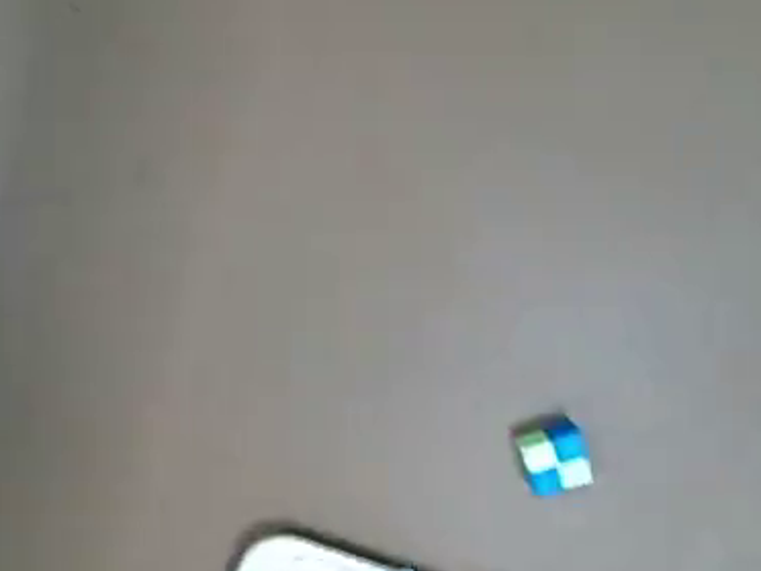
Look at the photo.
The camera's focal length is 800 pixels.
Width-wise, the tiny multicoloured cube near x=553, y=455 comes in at 4.8 cm.
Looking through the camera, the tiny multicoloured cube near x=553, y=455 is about 53.9 cm away.
